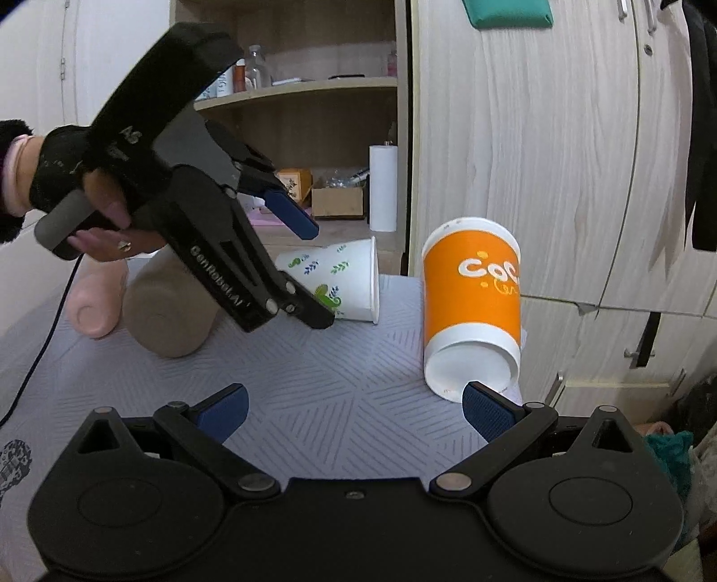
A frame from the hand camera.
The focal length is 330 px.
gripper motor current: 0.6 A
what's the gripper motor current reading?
The gripper motor current is 0.6 A.
From this vantage point, how far off is the pink cup seen at (99, 305)? (in centimeters) Answer in JSON.
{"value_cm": 24.3}
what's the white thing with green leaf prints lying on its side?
a paper cup
Depth to the brown cup seen at (170, 308), please. (in centimeters) Answer in JSON.
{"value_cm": 20.9}
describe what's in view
A hand holds a black gripper over a patterned grey surface with several cups on it, with light wood cabinets and shelves behind.
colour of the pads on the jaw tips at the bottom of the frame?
dark blue
What is the Euclidean distance between the wooden wardrobe seen at (537, 156) and the grey striped tablecloth seen at (340, 393)? (in centimeters) Answer in JSON.
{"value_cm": 46.0}
Please estimate how far the brown cup seen at (170, 308) lies from the pink cup seen at (99, 305). (in centimeters) Answer in JSON.
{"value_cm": 11.0}
